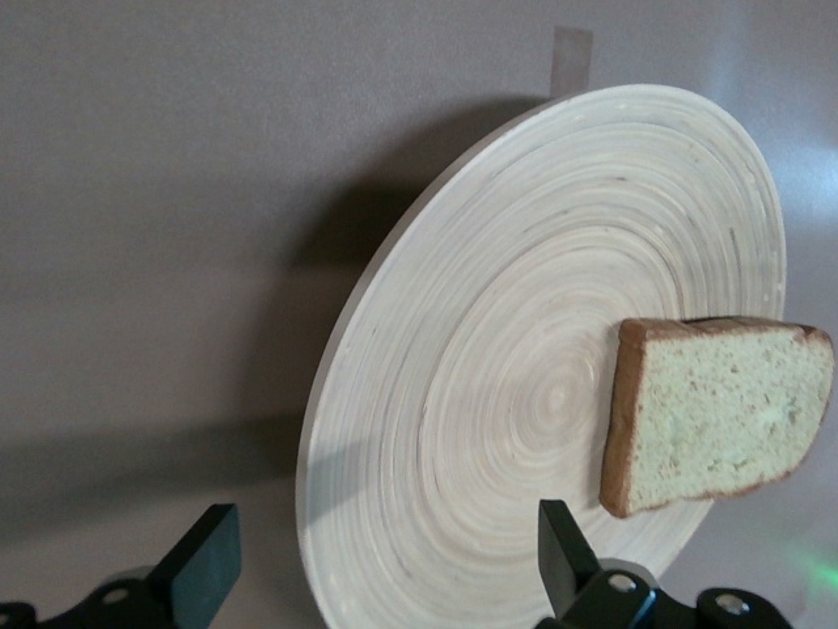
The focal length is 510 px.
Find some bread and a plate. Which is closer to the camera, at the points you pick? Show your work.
Bread: pixel (720, 399), depth ≈ 28.7 cm
Plate: pixel (623, 202), depth ≈ 23.7 cm
Comparison: 23.7 < 28.7
Answer: plate
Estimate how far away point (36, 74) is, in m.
0.134
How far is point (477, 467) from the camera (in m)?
0.249
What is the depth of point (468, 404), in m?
0.234
